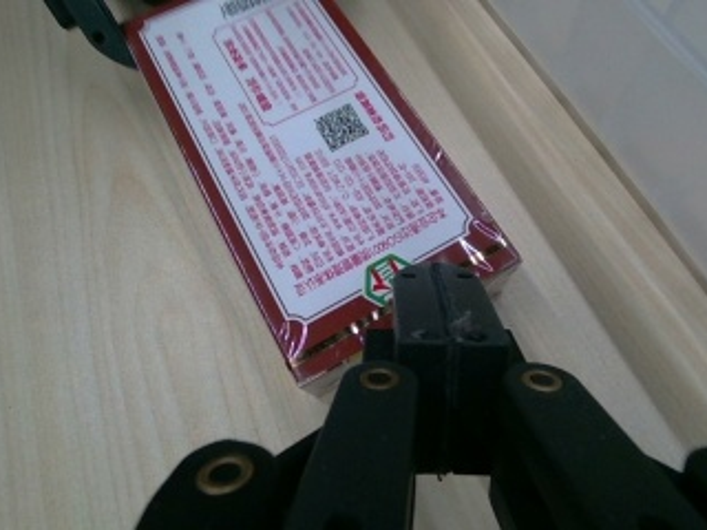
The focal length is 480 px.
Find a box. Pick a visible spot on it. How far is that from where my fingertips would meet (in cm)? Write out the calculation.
Where the fingertips would meet: at (422, 293), depth ~ 11.2 cm
Box: at (341, 197), depth ~ 11.9 cm
Ahead = object depth - fingertip depth = 11.9 - 11.2 = 0.7 cm
Right of the fingertips ~ -1.9 cm
Down from the fingertips ~ -2.3 cm
Total distance = sqrt(ahead**2 + right**2 + down**2) = sqrt(0.7**2 + (-1.9)**2 + (-2.3)**2) = 3.1 cm
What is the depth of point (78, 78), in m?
0.17
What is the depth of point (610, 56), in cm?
11.8
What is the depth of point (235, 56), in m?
0.14
